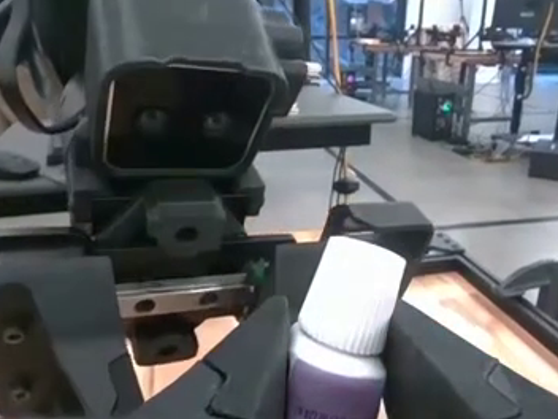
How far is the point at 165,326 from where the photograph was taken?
6.83 inches

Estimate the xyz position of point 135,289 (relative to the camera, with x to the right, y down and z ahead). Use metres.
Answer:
(-0.044, 0.025, 0.158)

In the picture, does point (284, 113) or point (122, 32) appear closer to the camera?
point (122, 32)

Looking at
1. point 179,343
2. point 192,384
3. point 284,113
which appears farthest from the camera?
point 179,343

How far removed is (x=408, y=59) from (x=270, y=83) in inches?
224.36

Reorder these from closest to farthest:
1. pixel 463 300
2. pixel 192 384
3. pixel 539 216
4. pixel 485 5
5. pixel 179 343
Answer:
pixel 192 384, pixel 179 343, pixel 463 300, pixel 539 216, pixel 485 5

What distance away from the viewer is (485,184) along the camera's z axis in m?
3.851

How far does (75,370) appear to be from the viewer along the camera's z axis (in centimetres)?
12.0

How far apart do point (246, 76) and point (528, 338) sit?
0.502m

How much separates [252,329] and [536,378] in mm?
470

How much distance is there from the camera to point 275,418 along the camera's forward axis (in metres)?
0.081

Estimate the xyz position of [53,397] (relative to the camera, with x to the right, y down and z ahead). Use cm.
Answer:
(-6.1, 5.1, 13.9)

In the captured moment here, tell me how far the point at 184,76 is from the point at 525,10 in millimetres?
4889

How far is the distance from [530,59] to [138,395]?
16.116ft

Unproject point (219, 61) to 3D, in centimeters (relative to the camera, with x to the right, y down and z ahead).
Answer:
(-1.5, -3.7, 13.0)

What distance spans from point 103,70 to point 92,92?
0.012 m

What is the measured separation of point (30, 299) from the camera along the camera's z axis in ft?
0.403

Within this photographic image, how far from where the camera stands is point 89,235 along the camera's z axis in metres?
0.152

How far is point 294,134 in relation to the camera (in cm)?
94.9

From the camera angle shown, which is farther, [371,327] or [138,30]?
[138,30]

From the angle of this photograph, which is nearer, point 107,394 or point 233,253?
point 107,394

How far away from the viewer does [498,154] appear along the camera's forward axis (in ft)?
14.674

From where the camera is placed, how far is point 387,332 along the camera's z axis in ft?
0.303
